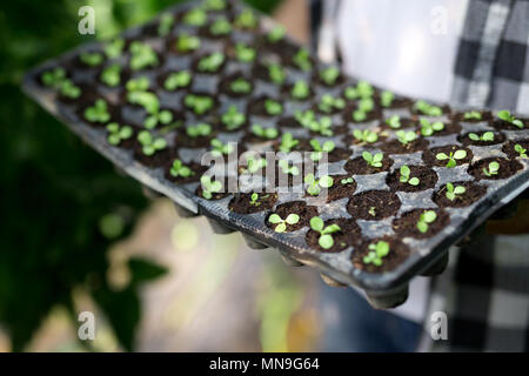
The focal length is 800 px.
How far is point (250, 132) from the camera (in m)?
0.715
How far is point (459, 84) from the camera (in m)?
0.739
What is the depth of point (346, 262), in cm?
54.4
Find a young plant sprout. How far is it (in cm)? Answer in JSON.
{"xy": [325, 232], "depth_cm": 57.1}
